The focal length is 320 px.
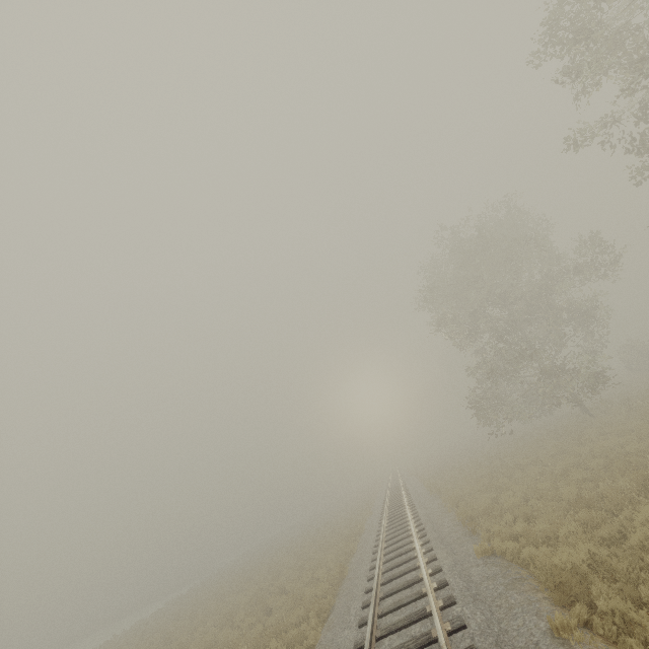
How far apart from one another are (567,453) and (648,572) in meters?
11.4

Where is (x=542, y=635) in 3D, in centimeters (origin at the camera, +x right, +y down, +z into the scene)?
(353, 504, 526)

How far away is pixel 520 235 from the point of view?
84.3 ft

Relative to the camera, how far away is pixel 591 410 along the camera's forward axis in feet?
80.5

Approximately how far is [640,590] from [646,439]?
9452 mm

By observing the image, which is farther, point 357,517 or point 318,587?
point 357,517

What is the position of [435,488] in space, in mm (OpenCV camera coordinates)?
(8207, 12105, 23984)

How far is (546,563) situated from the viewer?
7.83 m

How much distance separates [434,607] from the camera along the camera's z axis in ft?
22.3

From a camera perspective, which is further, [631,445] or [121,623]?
[121,623]

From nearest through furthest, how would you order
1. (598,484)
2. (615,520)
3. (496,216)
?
(615,520) → (598,484) → (496,216)

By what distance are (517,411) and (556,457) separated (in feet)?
19.6

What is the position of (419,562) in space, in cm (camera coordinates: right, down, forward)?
(301, 754, 1029)

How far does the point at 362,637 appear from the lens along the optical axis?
7445mm

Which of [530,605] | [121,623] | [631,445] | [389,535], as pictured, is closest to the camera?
[530,605]

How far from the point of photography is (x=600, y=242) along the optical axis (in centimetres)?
2067

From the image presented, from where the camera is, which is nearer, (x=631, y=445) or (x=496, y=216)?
(x=631, y=445)

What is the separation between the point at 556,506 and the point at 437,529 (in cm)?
468

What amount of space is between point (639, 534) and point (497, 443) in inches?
1156

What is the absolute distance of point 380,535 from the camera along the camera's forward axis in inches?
611

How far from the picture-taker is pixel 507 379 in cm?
2459
